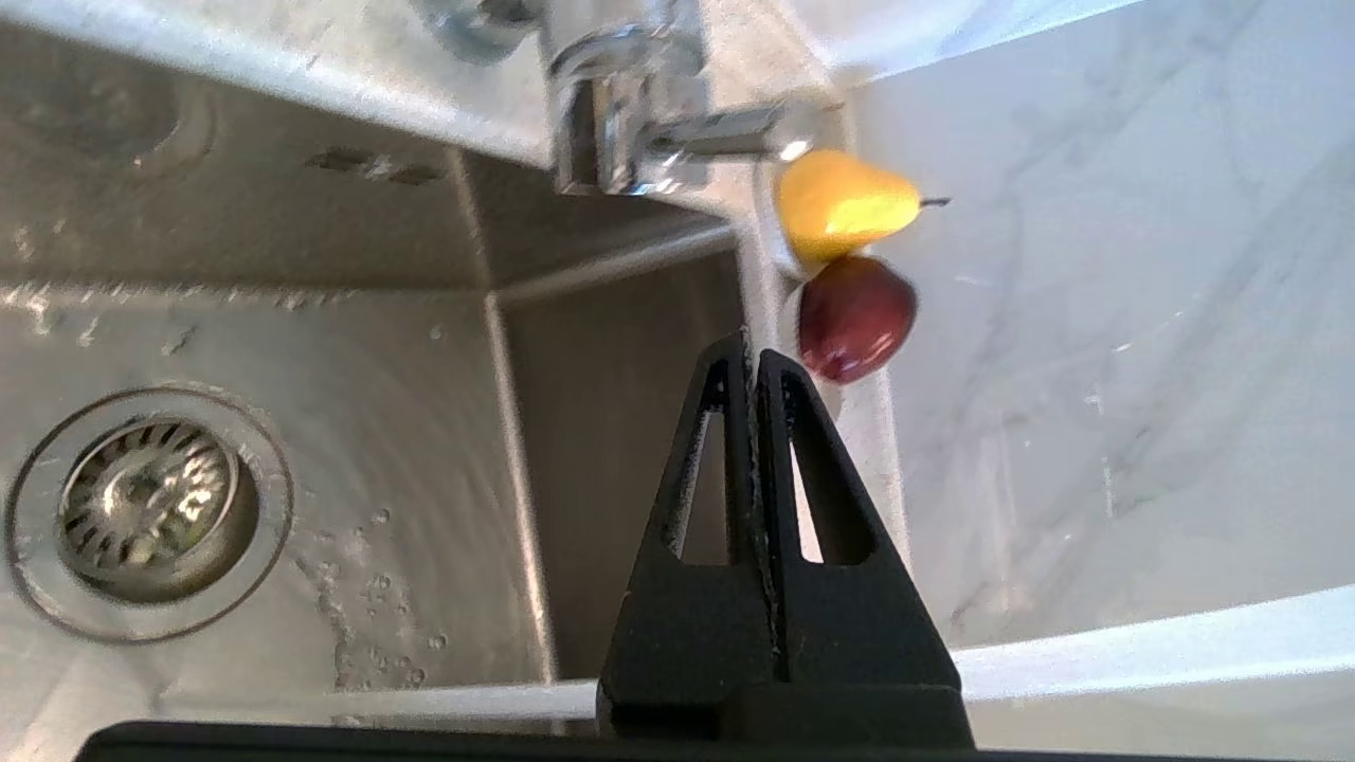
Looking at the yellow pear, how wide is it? approx. 0.087 m
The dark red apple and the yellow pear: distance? approx. 0.081 m
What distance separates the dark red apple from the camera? approx. 0.472 m
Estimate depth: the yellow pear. approx. 0.480 m
